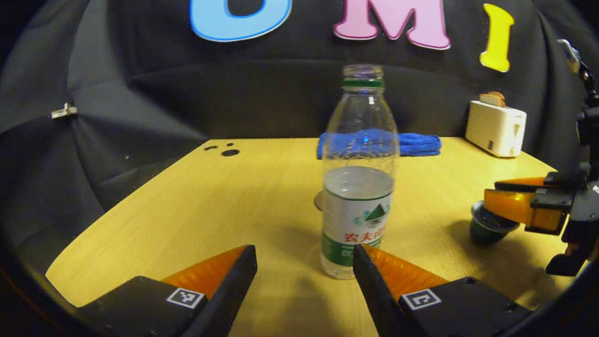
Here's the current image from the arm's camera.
Is the spot at pixel [385, 219] in excess of 40 centimeters from the lens?
Options: No | Yes

No

Distance of the spot at pixel [222, 15] from the lens?
Options: 58 centimeters | 26 centimeters | 39 centimeters

39 centimeters

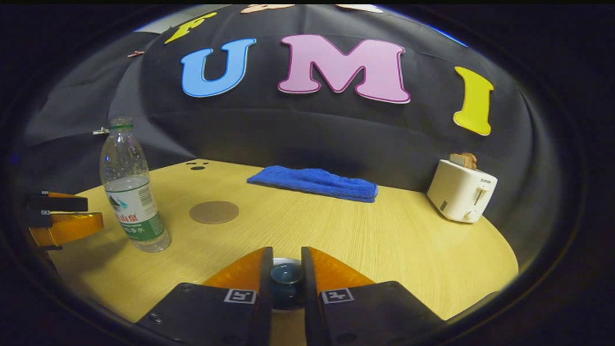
Is the spot at pixel [213, 139] in excess of 100 centimeters from the lens?
Options: Yes | No

No

Distance of the spot at pixel [343, 290] from the lens?
Options: 10 centimeters | 7 centimeters

7 centimeters

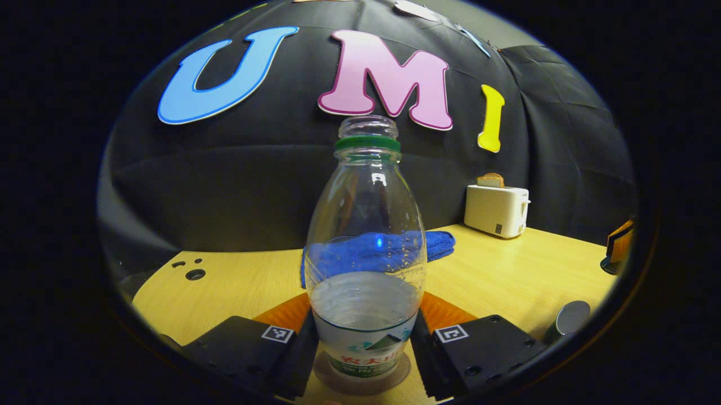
Is the spot at pixel [505, 201] in excess of 80 centimeters from the lens?
Options: Yes | No

No

Distance of the spot at pixel [290, 107] from the lens?
Options: 28 centimeters | 20 centimeters

28 centimeters

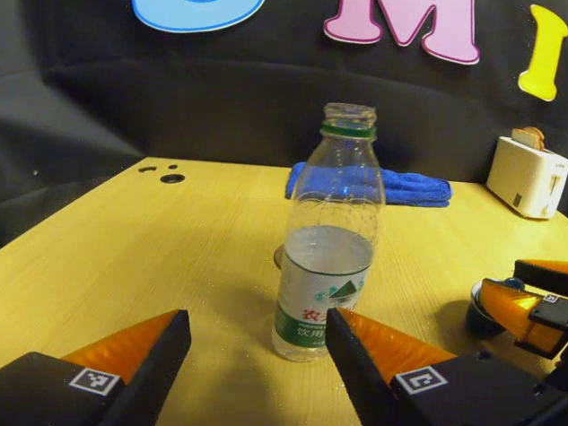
Is the spot at pixel [70, 84] in excess of 88 centimeters from the lens?
Options: Yes | No

No

Distance of the spot at pixel [243, 10] from the lens?
Options: 324 centimeters | 79 centimeters | 39 centimeters | 160 centimeters

39 centimeters

